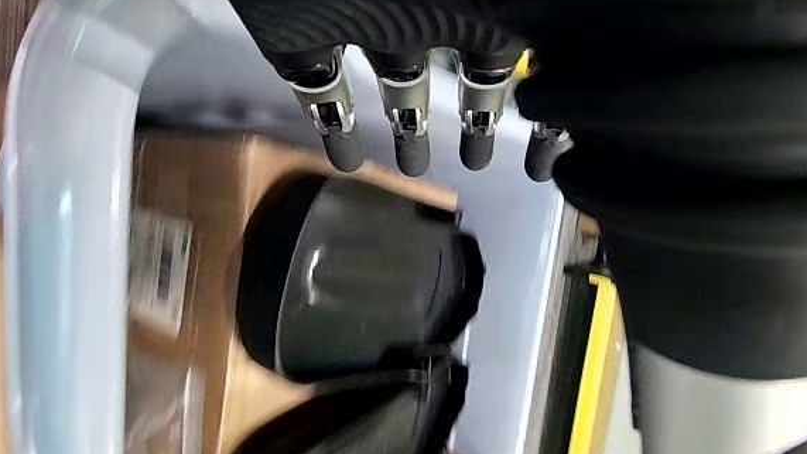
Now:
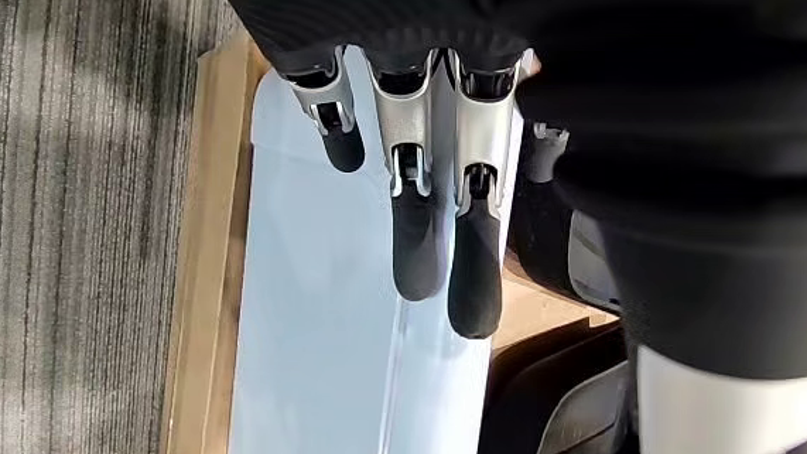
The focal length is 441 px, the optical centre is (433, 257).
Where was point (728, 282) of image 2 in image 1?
on the gripper
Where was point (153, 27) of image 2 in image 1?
out of view
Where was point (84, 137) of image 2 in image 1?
out of view
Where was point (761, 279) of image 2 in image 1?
on the gripper
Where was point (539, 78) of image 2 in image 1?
on the gripper
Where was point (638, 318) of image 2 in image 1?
on the gripper
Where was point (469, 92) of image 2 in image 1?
on the gripper
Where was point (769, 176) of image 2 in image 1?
on the gripper
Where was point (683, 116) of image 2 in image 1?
on the gripper
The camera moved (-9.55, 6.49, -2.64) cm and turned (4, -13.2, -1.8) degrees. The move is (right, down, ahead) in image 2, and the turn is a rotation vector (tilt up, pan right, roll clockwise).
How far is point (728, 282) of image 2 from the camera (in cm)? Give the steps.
In image 1: it moves with the camera, so can't triangulate
Estimated depth ≈ 5.2 cm
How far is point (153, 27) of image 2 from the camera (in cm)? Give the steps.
In image 1: out of view, so can't triangulate
Estimated depth ≈ 49.7 cm
